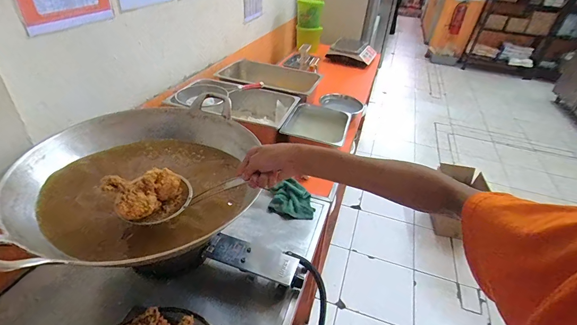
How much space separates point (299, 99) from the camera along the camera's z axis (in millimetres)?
1452

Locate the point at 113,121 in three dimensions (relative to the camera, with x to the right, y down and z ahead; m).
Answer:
(-0.491, -0.115, 0.870)

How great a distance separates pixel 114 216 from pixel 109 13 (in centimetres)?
72.9

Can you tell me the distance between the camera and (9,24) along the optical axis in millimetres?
743

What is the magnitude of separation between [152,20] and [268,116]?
634mm

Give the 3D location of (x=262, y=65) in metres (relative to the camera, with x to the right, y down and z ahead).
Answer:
(-0.146, -0.547, 1.751)

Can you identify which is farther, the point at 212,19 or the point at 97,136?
the point at 212,19

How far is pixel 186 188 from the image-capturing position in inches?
26.70

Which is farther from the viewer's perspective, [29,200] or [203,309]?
[203,309]

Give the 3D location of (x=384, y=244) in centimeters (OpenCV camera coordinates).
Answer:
(59.2, 50.5, 190.9)

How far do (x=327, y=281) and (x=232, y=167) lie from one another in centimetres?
131.4

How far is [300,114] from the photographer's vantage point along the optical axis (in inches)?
58.80

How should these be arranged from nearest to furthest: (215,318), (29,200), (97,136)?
(29,200)
(215,318)
(97,136)

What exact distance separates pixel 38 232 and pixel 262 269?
1.562 ft

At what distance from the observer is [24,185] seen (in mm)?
658

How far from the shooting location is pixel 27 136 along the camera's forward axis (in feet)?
2.563

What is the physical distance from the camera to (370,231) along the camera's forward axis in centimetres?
192.7

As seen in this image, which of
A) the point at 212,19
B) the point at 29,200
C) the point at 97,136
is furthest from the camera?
the point at 212,19

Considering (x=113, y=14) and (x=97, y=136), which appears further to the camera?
(x=113, y=14)

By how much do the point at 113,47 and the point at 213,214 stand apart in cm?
76.8

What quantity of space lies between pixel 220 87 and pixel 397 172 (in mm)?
1137

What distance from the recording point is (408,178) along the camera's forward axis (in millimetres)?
499

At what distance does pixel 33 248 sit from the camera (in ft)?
1.791
